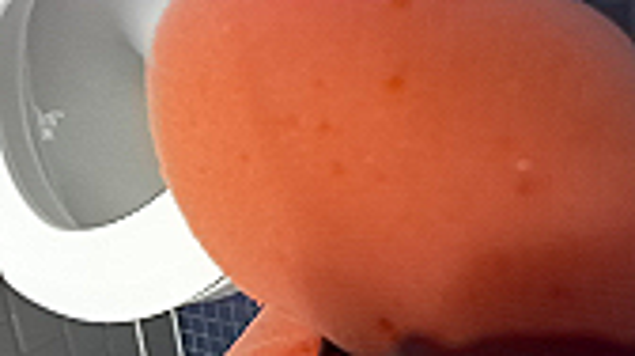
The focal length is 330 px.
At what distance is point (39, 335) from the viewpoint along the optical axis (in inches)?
25.18

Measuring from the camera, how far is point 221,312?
0.81 meters

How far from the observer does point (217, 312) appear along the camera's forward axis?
81.9cm

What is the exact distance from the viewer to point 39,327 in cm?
64.0
